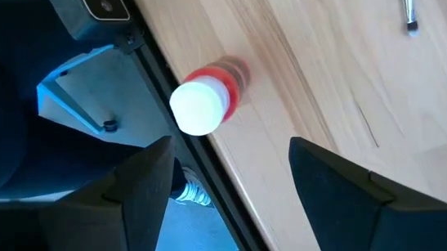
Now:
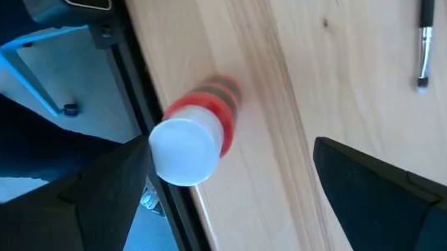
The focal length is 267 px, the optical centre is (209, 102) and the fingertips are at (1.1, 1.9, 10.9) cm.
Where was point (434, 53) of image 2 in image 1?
out of view
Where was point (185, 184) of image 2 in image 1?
[202, 133]
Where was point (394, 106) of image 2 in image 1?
[390, 54]
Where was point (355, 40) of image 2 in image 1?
[342, 2]
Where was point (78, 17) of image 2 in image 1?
[106, 30]
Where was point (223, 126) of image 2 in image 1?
[229, 92]
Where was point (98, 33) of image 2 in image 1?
[124, 41]
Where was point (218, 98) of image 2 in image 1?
[226, 71]
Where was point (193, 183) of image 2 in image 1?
[209, 132]
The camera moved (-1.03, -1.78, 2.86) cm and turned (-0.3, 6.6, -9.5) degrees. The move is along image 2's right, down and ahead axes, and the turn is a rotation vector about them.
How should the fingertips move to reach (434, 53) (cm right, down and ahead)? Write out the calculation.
In image 1: out of view, so can't triangulate
Estimated depth ≈ 16.0 cm
Right of the camera ≈ 13.7 cm
Down from the camera ≈ -3.0 cm
Offset = (right, down, depth) - fingertips = (13.7, -3.0, 16.0) - (1.1, 1.9, 10.9) = (12.6, -4.9, 5.1) cm
If I closed now, would that point be between the fingertips? no
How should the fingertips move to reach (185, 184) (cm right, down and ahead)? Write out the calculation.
In image 1: (202, 133)
Lens distortion: small
With the camera's turn undone = (202, 133) rotated by (0.3, -6.6, 9.5) degrees = (166, 128)
Parallax in y = 128 - 184 = -56 px
Pixels from centre = 128 - 102 = 26 px
Depth = (focal length · move down - pixels from centre · move ahead) / parallax = (267 · (-1.78) - 26 · 2.86) / (-56) = (-475.26 - 74.36) / (-56) = -549.62 / (-56) = 9.8 cm
Right of the camera = (x - centre x) · depth / focal length = (185 - 209) · 9.8 / 267 = -0.9 cm
Down from the camera = (y - centre y) · depth / focal length = (184 - 102) · 9.8 / 267 = 3.0 cm
Offset = (right, down, depth) - fingertips = (-0.9, 3.0, 9.8) - (1.1, 1.9, 10.9) = (-2.0, 1.1, -1.1) cm
If I closed now, would that point be between the fingertips? yes
